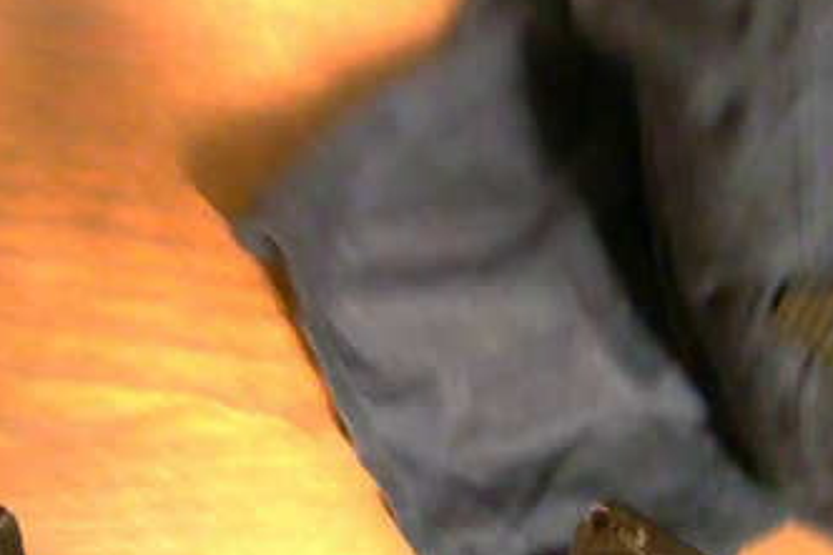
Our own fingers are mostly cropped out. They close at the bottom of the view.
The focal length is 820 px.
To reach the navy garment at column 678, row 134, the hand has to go right.
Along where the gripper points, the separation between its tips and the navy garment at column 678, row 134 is 154 mm.
